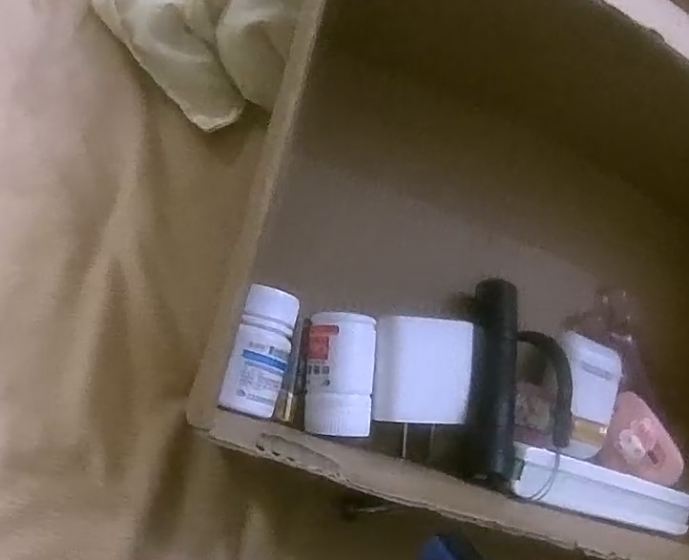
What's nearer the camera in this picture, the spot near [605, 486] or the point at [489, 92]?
The spot near [605, 486]
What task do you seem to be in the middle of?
It looks like small household items are being sorted or stored in a cardboard box, though no item is being moved right now.
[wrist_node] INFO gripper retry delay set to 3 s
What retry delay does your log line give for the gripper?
3 s
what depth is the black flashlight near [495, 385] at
23.4cm
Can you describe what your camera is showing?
An open cardboard box on tan fabric holds two white labelled bottles, a white block with metal prongs, a black cylinder with a strap, a pink object and other small items.
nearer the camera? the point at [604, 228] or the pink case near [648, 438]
The pink case near [648, 438]
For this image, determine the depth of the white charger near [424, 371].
23.1cm
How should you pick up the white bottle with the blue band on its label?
Grip it gently around its body.
